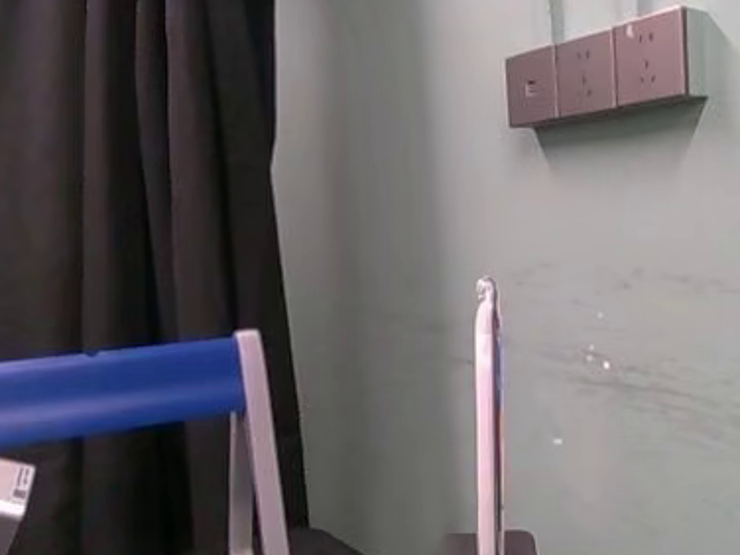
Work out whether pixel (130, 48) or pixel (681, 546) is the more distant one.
Pixel (130, 48).

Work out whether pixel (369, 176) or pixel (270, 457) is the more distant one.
Pixel (369, 176).

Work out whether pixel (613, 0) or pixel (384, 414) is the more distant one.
Pixel (384, 414).

